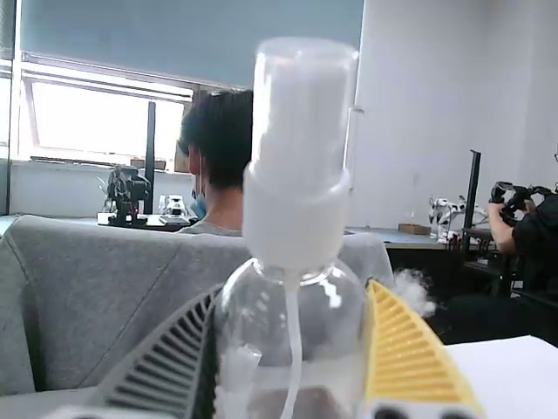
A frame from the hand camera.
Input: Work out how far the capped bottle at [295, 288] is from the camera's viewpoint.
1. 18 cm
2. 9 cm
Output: 2
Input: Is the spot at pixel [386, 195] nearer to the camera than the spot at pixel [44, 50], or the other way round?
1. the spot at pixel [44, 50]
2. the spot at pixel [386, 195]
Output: 1
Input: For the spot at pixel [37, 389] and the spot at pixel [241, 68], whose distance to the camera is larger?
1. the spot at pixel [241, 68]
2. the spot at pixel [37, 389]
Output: 1
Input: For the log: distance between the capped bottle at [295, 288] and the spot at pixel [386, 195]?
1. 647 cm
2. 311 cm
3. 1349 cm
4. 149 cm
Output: 2
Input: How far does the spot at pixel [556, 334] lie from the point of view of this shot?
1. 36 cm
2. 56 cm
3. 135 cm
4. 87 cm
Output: 3
